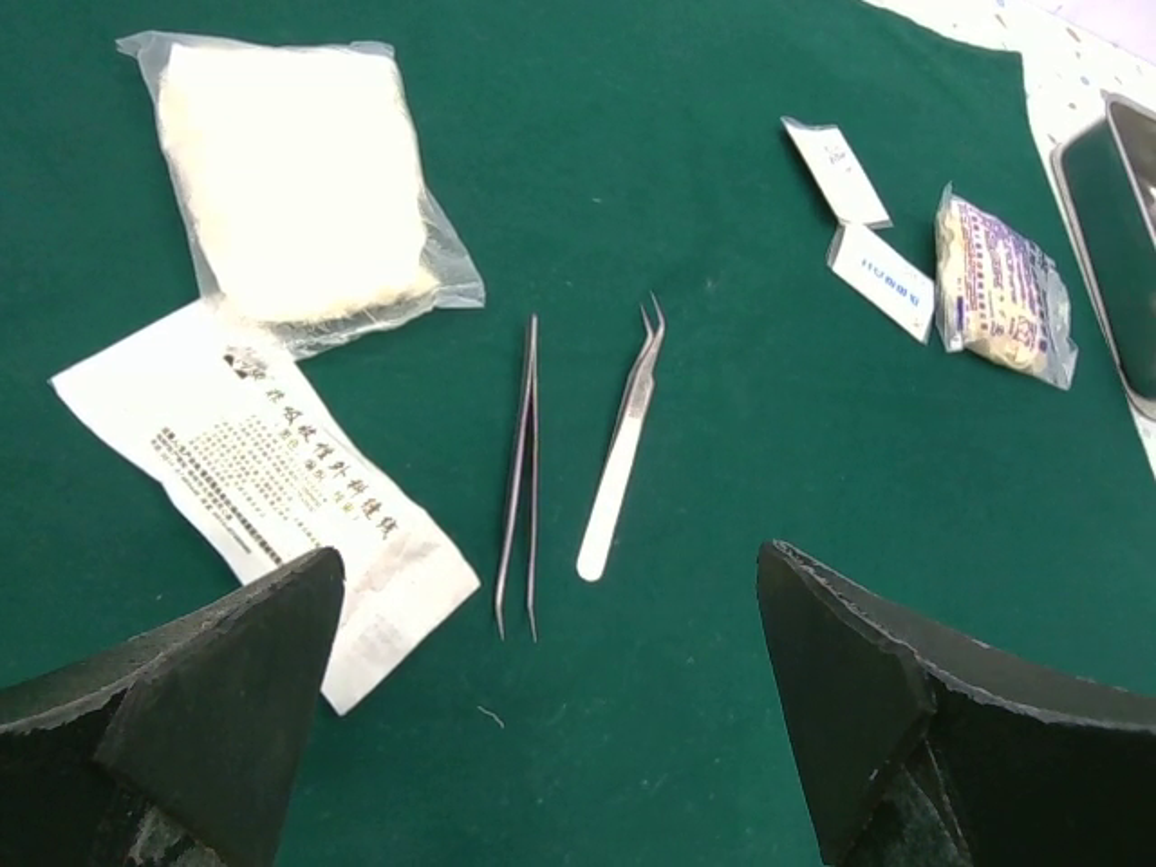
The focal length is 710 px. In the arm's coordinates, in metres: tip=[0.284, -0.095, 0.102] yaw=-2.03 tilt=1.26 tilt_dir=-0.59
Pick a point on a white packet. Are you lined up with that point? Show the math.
White packet: pixel (322, 242)
Spot straight below the gripper: (454, 615)
Error right in the image ≈ -0.057 m
Error up in the image ≈ 0.115 m
Image right, in the arm's axes = (cos(yaw), sin(yaw)) = (cos(-2.03), sin(-2.03)) = (-0.443, -0.896)
Image up, in the arm's axes = (-sin(yaw), cos(yaw)) = (0.896, -0.443)
Move = error right × image right + error up × image up = -0.057 × (-0.443, -0.896) + 0.115 × (0.896, -0.443) = (0.128, 0.000) m
New position = tip + move = (0.284, -0.095) + (0.128, 0.000) = (0.412, -0.095) m
Distance to move = √(0.128² + 0.000²) = 0.128 m
Lined up (within 0.02 m)? 0.128 ≥ 0.02, so no
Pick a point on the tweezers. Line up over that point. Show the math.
Tweezers: pixel (640, 383)
Spot straight below the gripper: (454, 615)
Error right in the image ≈ 0.068 m
Error up in the image ≈ 0.095 m
Image right, in the arm's axes = (cos(yaw), sin(yaw)) = (cos(-2.03), sin(-2.03)) = (-0.443, -0.896)
Image up, in the arm's axes = (-sin(yaw), cos(yaw)) = (0.896, -0.443)
Move = error right × image right + error up × image up = 0.068 × (-0.443, -0.896) + 0.095 × (0.896, -0.443) = (0.055, -0.103) m
New position = tip + move = (0.284, -0.095) + (0.055, -0.103) = (0.339, -0.198) m
Distance to move = √(0.055² + (-0.103)²) = 0.117 m
Lined up to begin with (within 0.02 m)? 0.117 ≥ 0.02, so no
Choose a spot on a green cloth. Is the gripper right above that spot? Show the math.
Green cloth: pixel (611, 161)
Spot straight below the gripper: (454, 615)
Error right in the image ≈ 0.058 m
Error up in the image ≈ 0.207 m
Image right, in the arm's axes = (cos(yaw), sin(yaw)) = (cos(-2.03), sin(-2.03)) = (-0.443, -0.896)
Image up, in the arm's axes = (-sin(yaw), cos(yaw)) = (0.896, -0.443)
Move = error right × image right + error up × image up = 0.058 × (-0.443, -0.896) + 0.207 × (0.896, -0.443) = (0.160, -0.144) m
New position = tip + move = (0.284, -0.095) + (0.160, -0.144) = (0.444, -0.239) m
Distance to move = √(0.160² + (-0.144)²) = 0.215 m
Lined up (within 0.02 m)? 0.215 ≥ 0.02, so no
